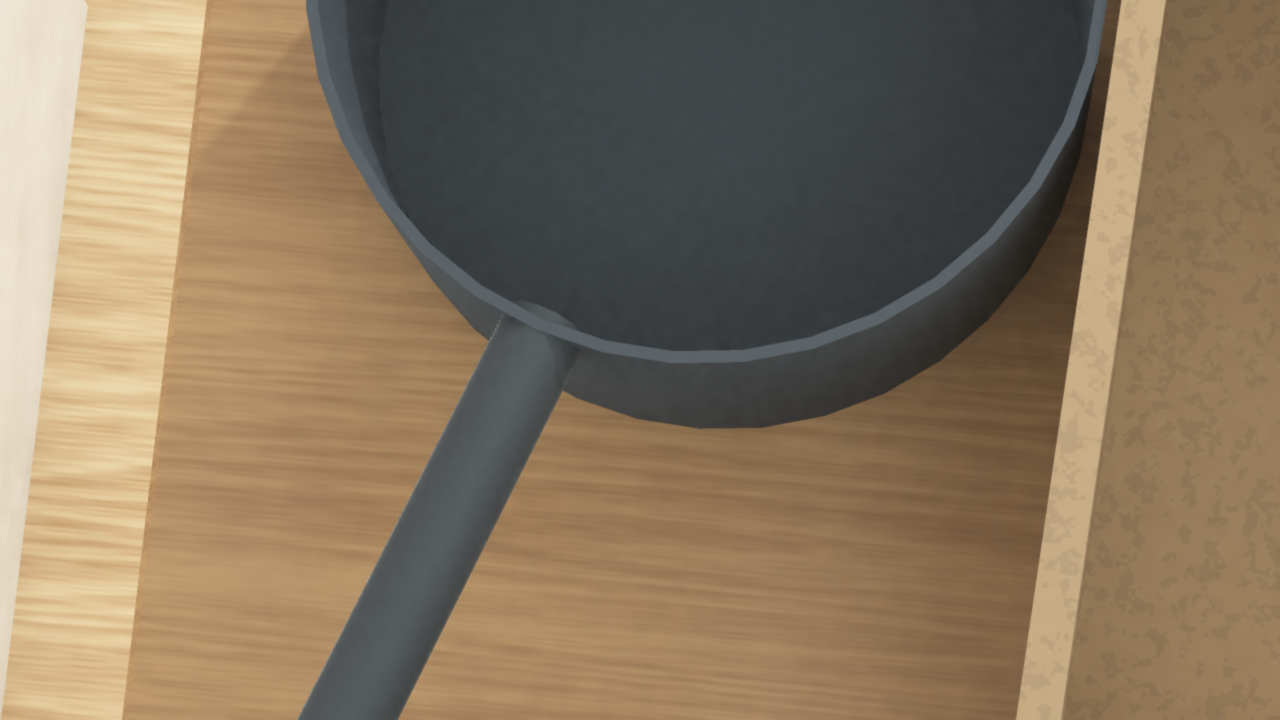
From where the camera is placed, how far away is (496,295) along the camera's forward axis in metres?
1.374

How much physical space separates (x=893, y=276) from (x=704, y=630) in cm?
10.7

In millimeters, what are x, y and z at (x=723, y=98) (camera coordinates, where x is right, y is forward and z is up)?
(22, 1493, 70)

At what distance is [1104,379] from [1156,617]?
4.94 inches

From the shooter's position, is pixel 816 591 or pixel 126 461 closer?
pixel 816 591

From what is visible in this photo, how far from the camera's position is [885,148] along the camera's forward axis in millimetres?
1487

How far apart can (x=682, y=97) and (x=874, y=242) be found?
0.213 ft

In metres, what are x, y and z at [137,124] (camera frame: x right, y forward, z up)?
(-0.209, 2.325, 0.098)

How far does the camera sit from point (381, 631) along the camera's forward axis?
134.5 centimetres

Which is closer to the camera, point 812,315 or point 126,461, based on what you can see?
point 812,315

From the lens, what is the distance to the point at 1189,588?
1.462m

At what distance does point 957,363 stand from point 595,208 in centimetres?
10.5

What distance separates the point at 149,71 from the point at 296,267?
2.775 feet

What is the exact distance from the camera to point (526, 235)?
4.886 ft

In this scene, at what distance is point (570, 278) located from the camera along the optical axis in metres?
1.486

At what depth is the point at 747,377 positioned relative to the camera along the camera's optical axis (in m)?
1.392

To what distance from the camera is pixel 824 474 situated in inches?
58.14

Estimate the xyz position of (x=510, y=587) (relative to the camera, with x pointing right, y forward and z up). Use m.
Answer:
(-0.034, 1.477, -0.060)

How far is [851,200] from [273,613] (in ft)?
0.619

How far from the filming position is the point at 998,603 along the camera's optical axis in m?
1.468
